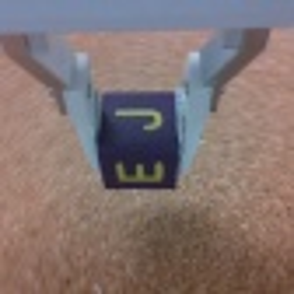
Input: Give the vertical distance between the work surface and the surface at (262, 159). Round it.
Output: about 0cm
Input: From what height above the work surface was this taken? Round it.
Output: about 21cm
